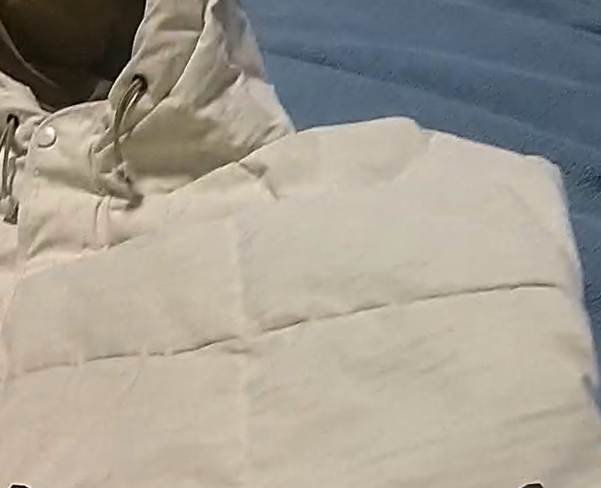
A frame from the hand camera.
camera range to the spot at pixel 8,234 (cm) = 35
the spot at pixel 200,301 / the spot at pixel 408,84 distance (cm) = 28
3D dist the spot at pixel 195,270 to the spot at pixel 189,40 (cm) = 16
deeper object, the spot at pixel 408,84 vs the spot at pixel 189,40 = spot at pixel 408,84
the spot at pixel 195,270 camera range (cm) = 27
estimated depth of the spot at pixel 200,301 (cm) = 25
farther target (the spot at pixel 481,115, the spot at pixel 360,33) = spot at pixel 360,33
